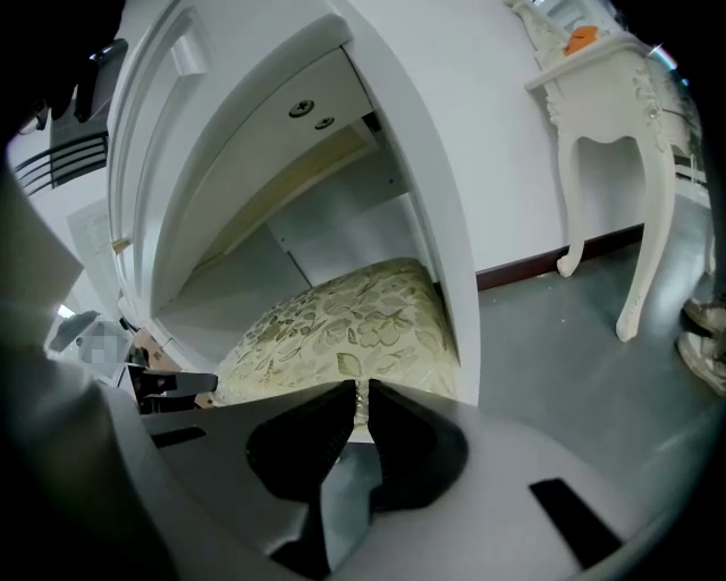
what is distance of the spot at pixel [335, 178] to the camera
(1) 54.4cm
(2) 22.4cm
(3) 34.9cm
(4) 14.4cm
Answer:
(1) 54.4cm
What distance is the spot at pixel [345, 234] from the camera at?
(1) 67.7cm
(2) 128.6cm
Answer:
(1) 67.7cm
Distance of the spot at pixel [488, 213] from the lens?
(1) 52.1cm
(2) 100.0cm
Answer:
(1) 52.1cm
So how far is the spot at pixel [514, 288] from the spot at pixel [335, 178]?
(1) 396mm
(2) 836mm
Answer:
(2) 836mm
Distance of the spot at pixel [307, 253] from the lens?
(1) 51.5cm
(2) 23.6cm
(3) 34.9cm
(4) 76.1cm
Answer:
(4) 76.1cm
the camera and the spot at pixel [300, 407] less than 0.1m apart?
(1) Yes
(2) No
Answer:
(1) Yes
